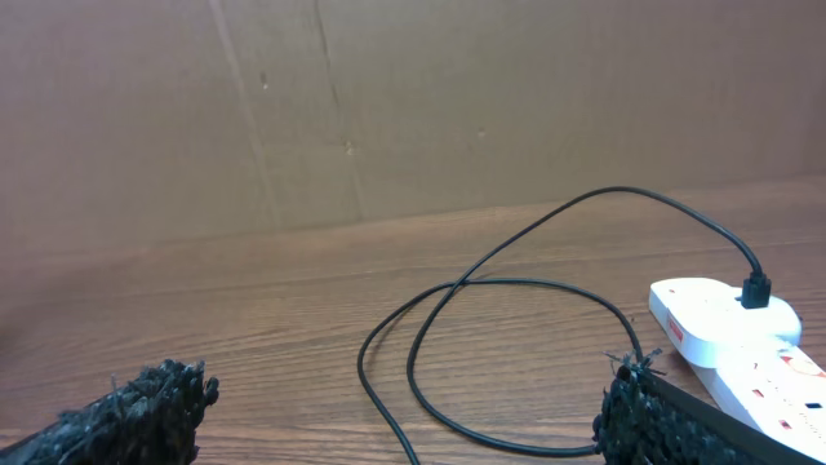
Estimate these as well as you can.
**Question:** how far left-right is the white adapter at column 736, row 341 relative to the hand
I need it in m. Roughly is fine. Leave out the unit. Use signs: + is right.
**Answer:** 0.21

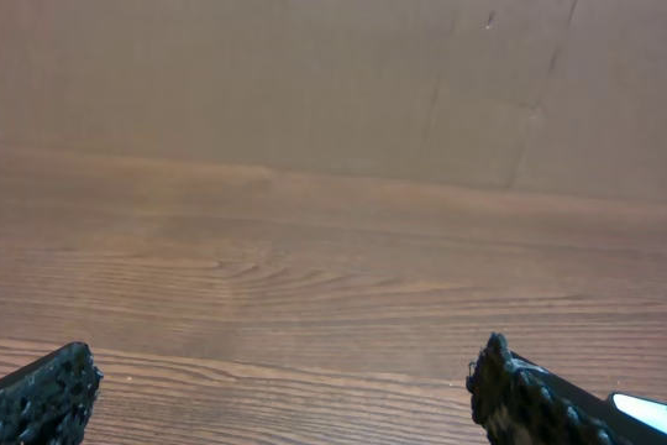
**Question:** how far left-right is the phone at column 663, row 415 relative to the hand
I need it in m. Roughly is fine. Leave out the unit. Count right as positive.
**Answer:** 0.26

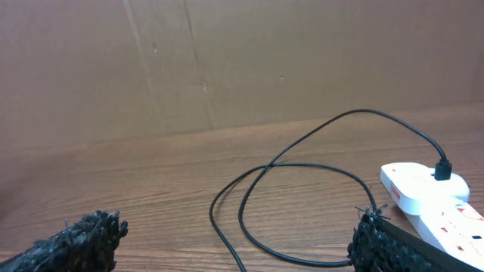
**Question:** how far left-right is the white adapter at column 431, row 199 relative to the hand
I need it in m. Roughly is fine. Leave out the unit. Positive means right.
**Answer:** 0.21

